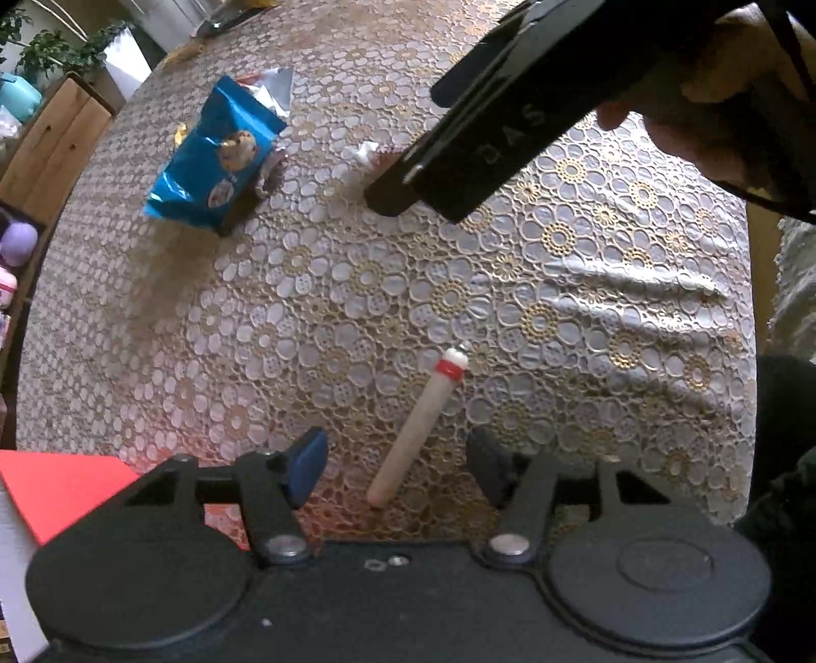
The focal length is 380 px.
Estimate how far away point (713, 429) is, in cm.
14.3
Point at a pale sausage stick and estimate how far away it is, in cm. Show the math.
Pixel: (415, 430)
Endpoints: (375, 508), (460, 351)
Size in pixels = sqrt((460 - 375)^2 + (508 - 351)^2) = 179 px
Physical size: about 8.5 cm
Distance from the camera = focal length * physical size / size in pixels = 380 * 8.5 / 179 = 18.0 cm
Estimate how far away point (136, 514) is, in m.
0.058
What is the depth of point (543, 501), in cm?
7.6
